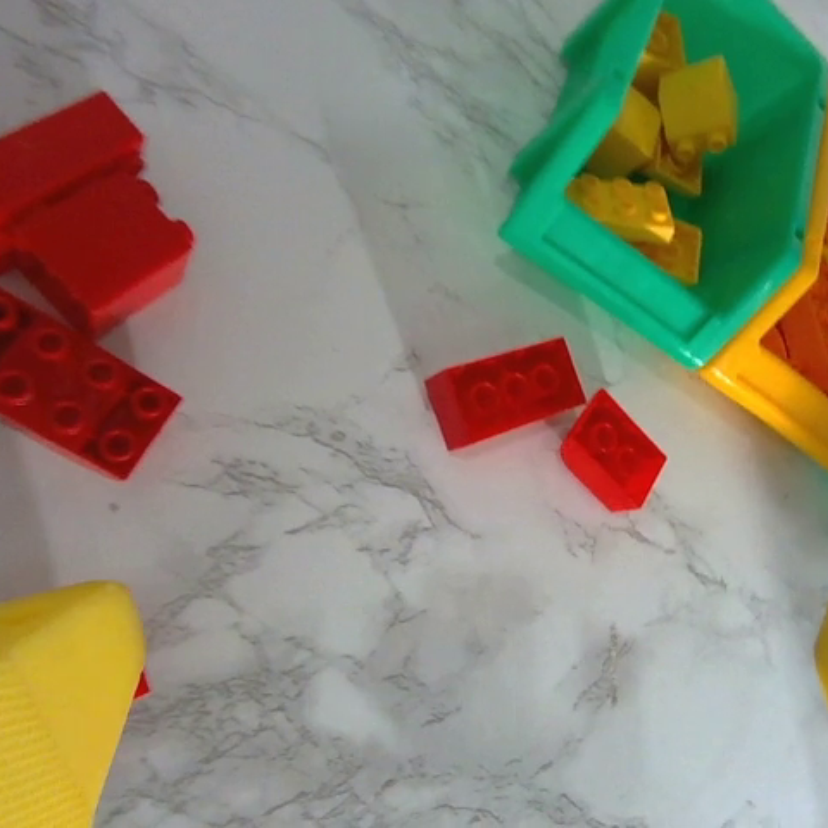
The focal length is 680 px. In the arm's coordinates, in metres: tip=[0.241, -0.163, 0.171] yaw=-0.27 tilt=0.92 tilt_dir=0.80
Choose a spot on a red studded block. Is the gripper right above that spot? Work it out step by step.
Red studded block: at (495, 395)
Going straight down, the gripper lands at: (228, 596)
Offset right in the image ~ 0.091 m
Offset up in the image ~ 0.080 m
Image right, in the arm's axes = (cos(yaw), sin(yaw)) = (cos(-0.27), sin(-0.27)) = (0.964, -0.267)
Image up, in the arm's axes = (-sin(yaw), cos(yaw)) = (0.267, 0.964)
Move = offset right * image right + offset up * image up = 0.091 * (0.964, -0.267) + 0.080 * (0.267, 0.964) = (0.109, 0.053) m
Goal = tip + move = (0.241, -0.163) + (0.109, 0.053) = (0.350, -0.110) m
Distance to move = sqrt(0.109**2 + 0.053**2) = 0.121 m
Lined up (within 0.02 m)? 0.121 >= 0.02, so no
